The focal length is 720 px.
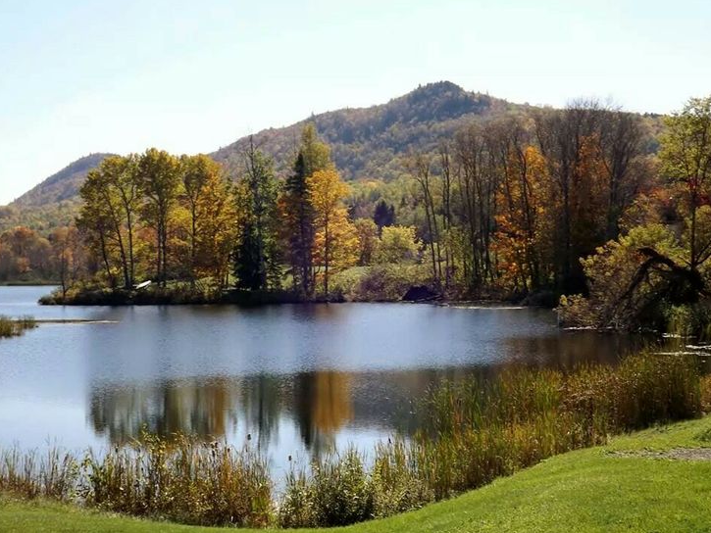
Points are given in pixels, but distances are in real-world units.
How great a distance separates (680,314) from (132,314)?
132 feet

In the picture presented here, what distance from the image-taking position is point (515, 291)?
61.0 m

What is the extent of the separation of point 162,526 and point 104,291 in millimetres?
60820

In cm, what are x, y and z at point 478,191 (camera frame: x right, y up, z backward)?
(1112, 681, -6512)

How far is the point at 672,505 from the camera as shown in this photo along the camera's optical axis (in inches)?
354

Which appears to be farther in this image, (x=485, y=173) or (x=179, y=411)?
(x=485, y=173)

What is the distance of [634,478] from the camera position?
1035 cm

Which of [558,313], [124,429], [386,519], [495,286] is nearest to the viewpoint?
[386,519]

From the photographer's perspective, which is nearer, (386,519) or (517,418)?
(386,519)

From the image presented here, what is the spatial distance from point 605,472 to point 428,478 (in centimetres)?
378

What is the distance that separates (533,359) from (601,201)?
29.6 m

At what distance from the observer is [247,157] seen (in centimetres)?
7172

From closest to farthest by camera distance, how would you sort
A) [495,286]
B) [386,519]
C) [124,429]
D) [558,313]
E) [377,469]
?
[386,519] → [377,469] → [124,429] → [558,313] → [495,286]

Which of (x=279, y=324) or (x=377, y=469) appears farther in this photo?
(x=279, y=324)

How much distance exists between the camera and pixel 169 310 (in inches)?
2387

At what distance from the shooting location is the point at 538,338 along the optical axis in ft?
119

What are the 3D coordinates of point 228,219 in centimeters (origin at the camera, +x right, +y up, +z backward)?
(-1253, 458, -7048)

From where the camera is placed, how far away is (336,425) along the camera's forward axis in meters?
20.8

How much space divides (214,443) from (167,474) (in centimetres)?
114

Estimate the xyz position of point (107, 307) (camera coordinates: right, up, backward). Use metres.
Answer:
(-22.72, -3.72, -65.68)

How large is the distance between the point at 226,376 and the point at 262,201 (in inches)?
1653

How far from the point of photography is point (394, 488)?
13455 millimetres

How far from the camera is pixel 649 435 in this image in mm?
14949
